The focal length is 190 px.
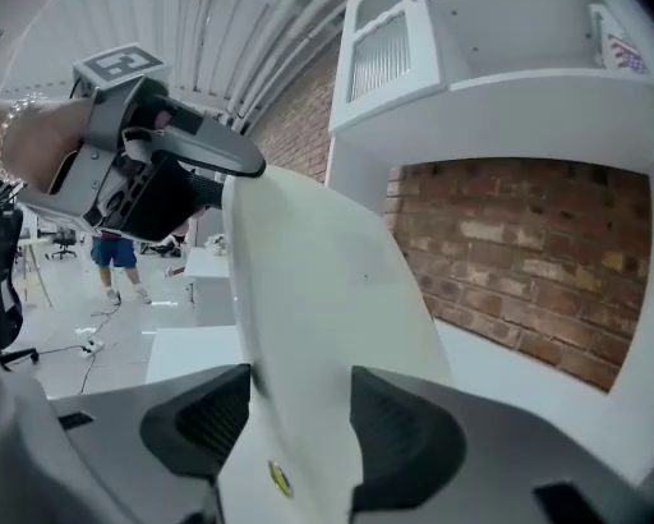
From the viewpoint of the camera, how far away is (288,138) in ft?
4.586

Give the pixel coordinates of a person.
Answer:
(115,252)

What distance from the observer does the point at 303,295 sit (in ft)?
0.374

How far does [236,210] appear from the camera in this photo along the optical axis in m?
0.114

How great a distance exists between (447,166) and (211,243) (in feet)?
5.052

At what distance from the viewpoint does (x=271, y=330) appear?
0.318 feet

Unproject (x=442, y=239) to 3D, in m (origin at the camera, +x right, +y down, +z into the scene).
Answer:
(0.335, -0.066, 0.533)

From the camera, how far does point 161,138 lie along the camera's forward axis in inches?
3.65

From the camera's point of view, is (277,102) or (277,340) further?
(277,102)

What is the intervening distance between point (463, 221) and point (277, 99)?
2.236 meters

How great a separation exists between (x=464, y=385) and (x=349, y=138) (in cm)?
64.0

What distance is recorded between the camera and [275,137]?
1631 millimetres

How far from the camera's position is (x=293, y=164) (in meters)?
1.294

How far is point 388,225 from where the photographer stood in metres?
0.682

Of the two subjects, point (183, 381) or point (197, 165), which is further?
point (197, 165)

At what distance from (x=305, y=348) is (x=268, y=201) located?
0.325 feet

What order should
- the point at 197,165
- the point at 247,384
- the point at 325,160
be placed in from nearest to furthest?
the point at 247,384, the point at 197,165, the point at 325,160

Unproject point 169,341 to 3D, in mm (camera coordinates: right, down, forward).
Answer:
(-288, 148, 269)
